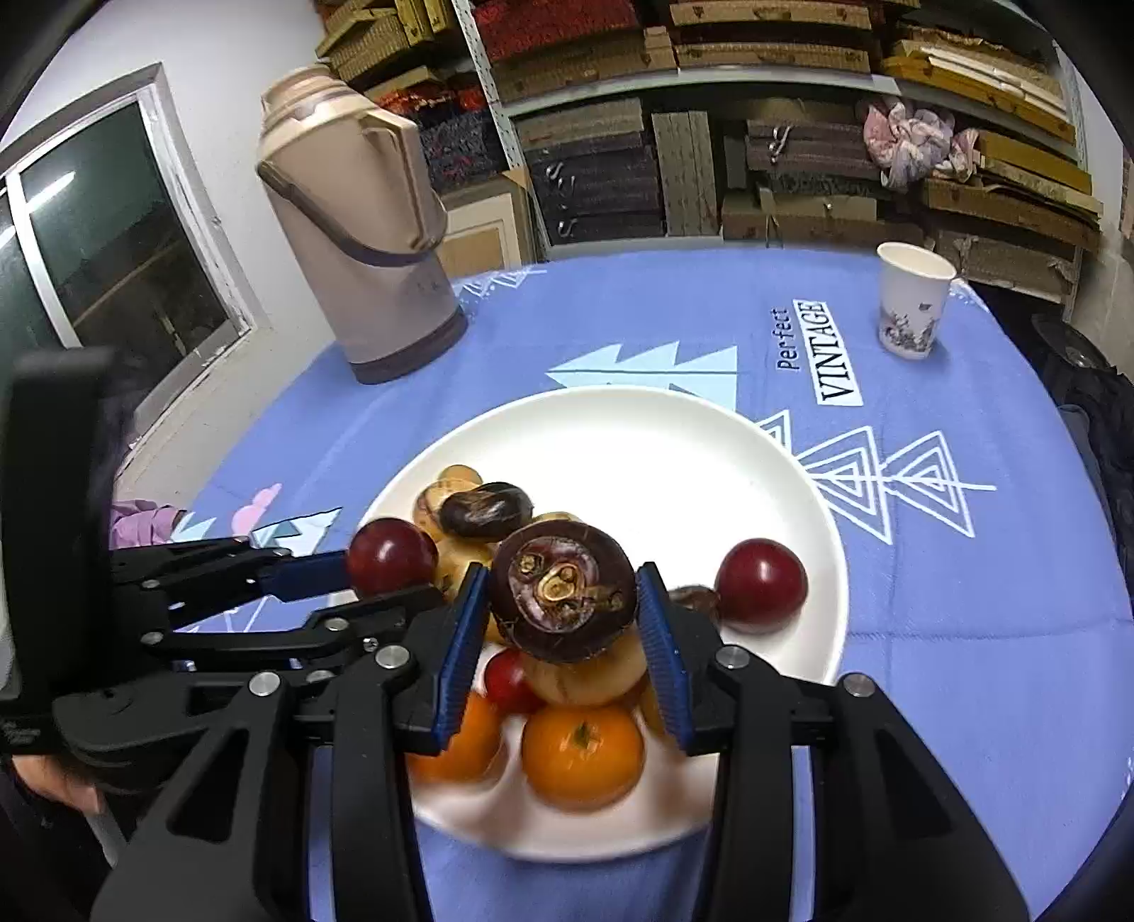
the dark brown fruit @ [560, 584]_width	3.9 centimeters
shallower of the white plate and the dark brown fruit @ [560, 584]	the dark brown fruit
